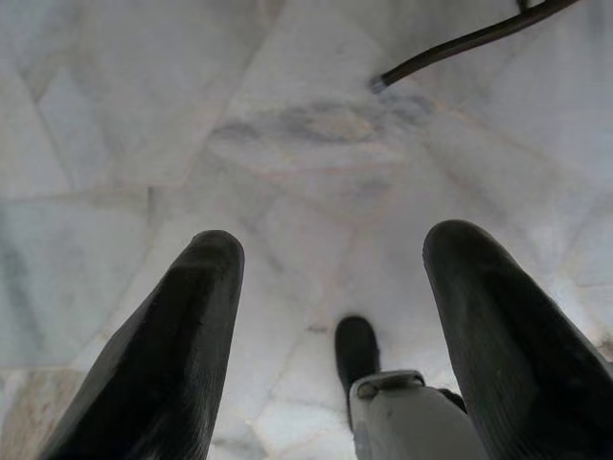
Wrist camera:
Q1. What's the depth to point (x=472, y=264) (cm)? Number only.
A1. 8.2

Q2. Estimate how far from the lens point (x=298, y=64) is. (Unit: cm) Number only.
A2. 68.0

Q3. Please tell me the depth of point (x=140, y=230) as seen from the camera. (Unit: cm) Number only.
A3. 68.3

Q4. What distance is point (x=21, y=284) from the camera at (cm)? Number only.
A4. 70.0

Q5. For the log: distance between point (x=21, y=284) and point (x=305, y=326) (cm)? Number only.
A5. 52.2

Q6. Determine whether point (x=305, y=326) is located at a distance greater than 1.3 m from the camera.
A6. No.

